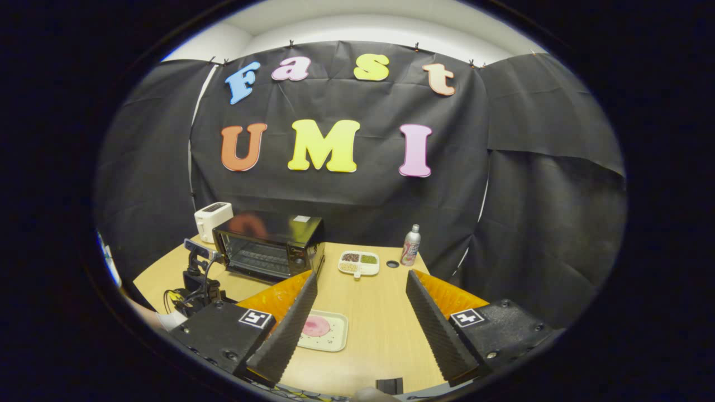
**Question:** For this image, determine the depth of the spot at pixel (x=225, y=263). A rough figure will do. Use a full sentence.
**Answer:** The distance between the lens and the spot at pixel (x=225, y=263) is 0.45 m.

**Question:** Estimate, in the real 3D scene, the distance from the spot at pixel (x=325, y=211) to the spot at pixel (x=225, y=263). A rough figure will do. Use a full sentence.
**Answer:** The segment joining the spot at pixel (x=325, y=211) and the spot at pixel (x=225, y=263) has a length of 0.54 m.

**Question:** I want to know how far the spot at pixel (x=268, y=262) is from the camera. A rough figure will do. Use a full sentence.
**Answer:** Relative to the camera, the spot at pixel (x=268, y=262) sits at a depth of 0.54 m.

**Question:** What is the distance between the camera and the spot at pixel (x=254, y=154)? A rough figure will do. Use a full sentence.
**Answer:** From the viewpoint of this photo, the spot at pixel (x=254, y=154) is 0.79 m away.

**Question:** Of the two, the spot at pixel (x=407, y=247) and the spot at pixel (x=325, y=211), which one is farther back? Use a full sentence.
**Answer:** In terms of distance to the camera, between the spot at pixel (x=407, y=247) and the spot at pixel (x=325, y=211) the larger belongs to the spot at pixel (x=325, y=211).

